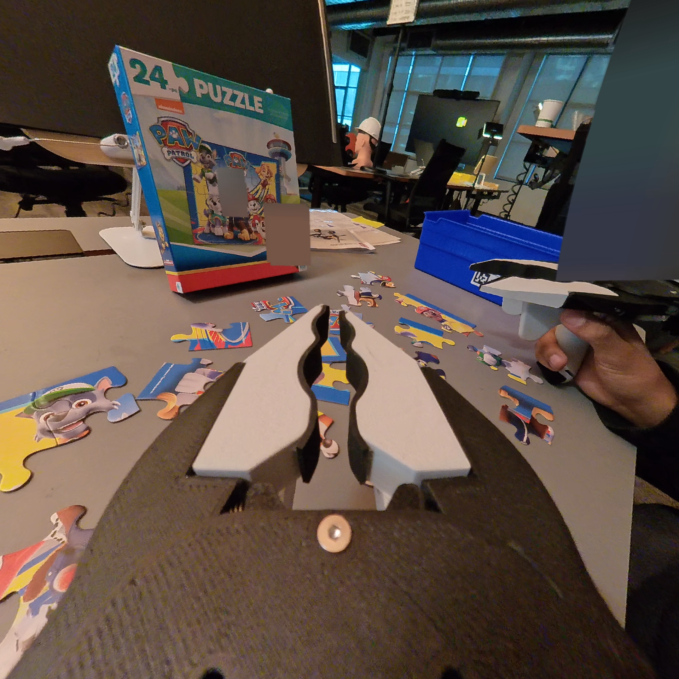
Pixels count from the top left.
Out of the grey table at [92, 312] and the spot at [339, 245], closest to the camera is the grey table at [92, 312].
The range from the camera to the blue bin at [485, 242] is 45.6cm.
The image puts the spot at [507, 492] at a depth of 6.0cm.
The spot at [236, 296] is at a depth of 35.7cm.
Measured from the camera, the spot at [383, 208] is 243.3cm away.
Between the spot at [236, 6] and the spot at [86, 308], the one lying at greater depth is the spot at [236, 6].
